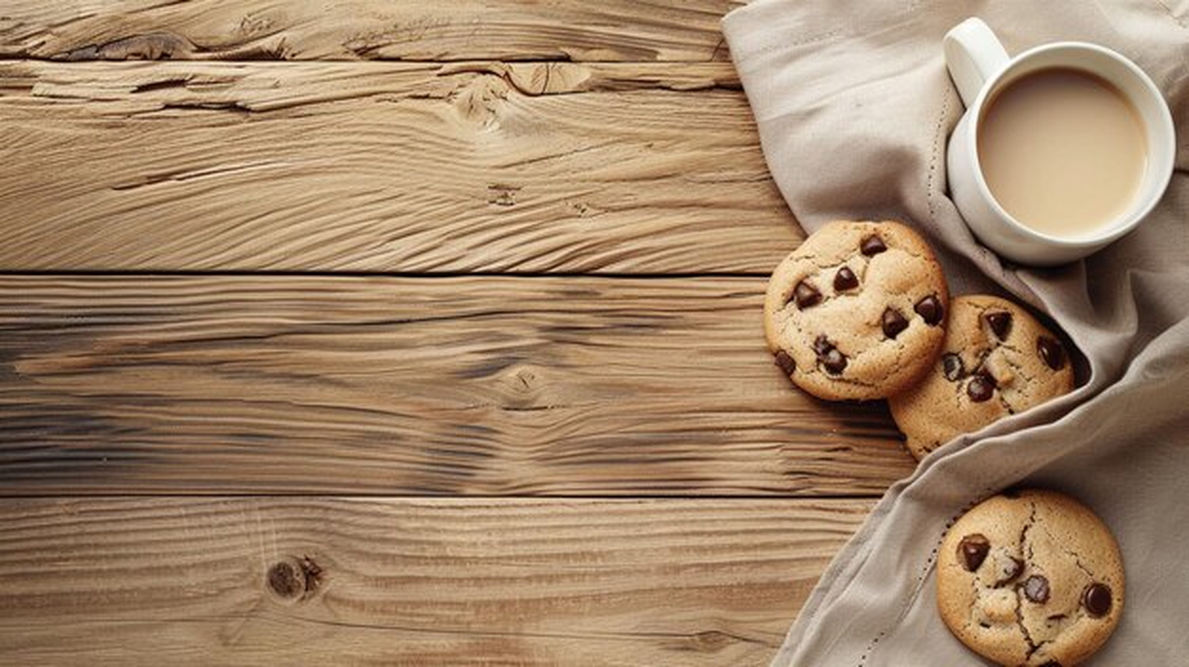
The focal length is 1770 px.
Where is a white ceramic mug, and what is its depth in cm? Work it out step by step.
Position in the image: (1001, 71)
Edge pixels: (952, 31), (1121, 234)
Size in pixels = √((1121 - 952)² + (234 - 31)²) = 264 px
Real size ≈ 10.6 cm
Distance from the camera = focal length · real size / size in pixels = 1770 · 10.6 / 264 = 71.1 cm
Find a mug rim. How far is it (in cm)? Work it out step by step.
Position in the image: (1075, 65)
Edge pixels: (1005, 65), (1142, 221)
Size in pixels = √((1142 - 1005)² + (221 - 65)²) = 208 px
Real size ≈ 8.2 cm
Distance from the camera = focal length · real size / size in pixels = 1770 · 8.2 / 208 = 69.8 cm
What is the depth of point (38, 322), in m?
0.775
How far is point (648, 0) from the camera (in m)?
0.794
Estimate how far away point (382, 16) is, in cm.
79.4
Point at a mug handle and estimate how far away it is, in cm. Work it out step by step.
Position in the image: (973, 57)
Edge pixels: (971, 105), (973, 19)
Size in pixels = √((973 - 971)² + (105 - 19)²) = 86 px
Real size ≈ 3.5 cm
Distance from the camera = focal length · real size / size in pixels = 1770 · 3.5 / 86 = 72.0 cm
